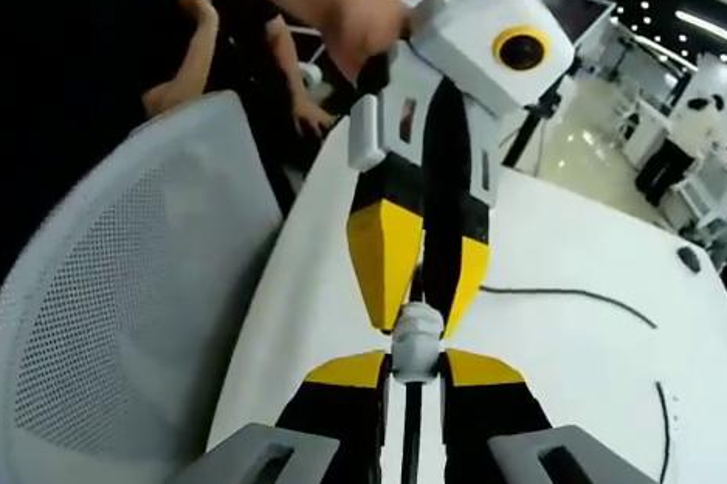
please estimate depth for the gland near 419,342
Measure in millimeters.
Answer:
111 millimeters.
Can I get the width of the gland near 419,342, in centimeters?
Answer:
1.8 centimeters.
